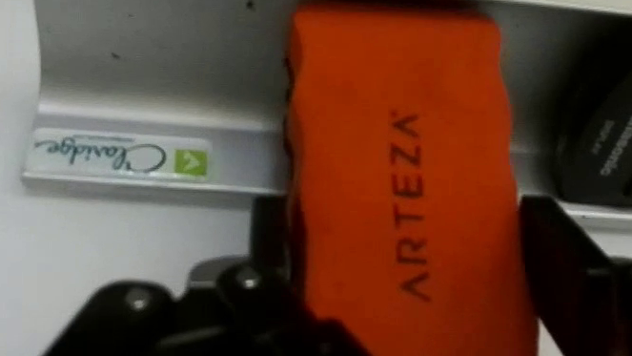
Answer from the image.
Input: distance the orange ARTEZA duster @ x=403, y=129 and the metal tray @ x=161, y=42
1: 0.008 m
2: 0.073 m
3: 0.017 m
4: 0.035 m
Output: 2
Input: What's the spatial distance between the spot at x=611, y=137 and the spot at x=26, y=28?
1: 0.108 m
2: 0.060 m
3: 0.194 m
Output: 3
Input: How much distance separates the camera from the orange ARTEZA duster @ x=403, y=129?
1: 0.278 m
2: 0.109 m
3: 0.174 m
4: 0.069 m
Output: 3
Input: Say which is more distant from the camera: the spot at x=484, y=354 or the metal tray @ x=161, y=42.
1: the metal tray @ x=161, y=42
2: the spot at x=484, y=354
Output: 1
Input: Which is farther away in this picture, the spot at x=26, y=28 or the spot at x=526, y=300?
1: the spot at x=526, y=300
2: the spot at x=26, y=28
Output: 2
